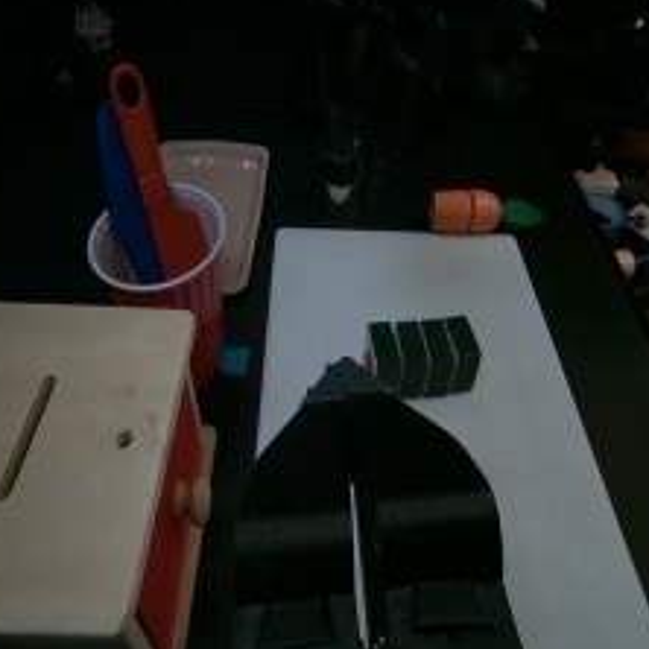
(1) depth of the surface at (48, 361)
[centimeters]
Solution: Looks like 25.9 cm.
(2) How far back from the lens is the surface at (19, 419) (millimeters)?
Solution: The depth is 238 mm.
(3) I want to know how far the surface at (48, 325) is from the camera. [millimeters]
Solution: 274 mm.
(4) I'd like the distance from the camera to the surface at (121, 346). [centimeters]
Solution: About 26.6 cm from the camera.
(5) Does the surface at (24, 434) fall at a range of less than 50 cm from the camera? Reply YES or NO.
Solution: YES
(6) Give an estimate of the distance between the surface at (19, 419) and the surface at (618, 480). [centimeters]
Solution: 39.2 cm
